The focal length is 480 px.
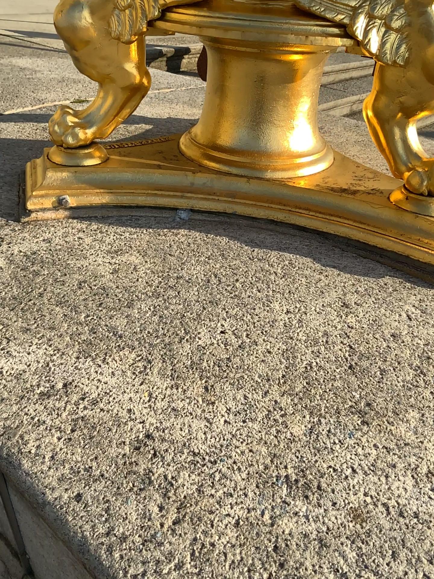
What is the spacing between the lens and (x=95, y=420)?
494 mm

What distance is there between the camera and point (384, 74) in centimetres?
73

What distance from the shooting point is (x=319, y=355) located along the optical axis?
60 centimetres

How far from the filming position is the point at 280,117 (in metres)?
0.88

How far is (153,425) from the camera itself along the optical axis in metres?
0.49

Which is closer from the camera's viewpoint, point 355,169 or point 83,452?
point 83,452

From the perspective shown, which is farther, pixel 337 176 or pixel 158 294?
pixel 337 176

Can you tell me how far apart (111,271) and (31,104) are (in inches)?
37.6

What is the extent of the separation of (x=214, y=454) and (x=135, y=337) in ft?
0.63

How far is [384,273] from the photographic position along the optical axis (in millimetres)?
764

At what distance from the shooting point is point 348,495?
44cm

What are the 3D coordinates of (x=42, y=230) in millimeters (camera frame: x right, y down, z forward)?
(-292, -89, 812)

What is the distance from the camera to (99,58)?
79cm

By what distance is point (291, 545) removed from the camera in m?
0.40

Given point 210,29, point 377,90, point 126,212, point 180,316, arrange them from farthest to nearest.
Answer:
1. point 126,212
2. point 377,90
3. point 210,29
4. point 180,316

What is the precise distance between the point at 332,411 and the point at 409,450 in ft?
0.27

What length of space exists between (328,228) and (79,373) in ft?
1.62

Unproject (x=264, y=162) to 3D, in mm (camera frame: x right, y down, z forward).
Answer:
(90, -223, 894)

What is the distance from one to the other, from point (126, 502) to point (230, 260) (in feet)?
1.39

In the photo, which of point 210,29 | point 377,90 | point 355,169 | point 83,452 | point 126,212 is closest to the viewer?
point 83,452

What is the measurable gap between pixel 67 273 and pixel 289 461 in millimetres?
420

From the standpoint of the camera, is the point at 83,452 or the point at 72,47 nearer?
the point at 83,452

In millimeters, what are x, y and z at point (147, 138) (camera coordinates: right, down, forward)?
(-165, -345, 1145)
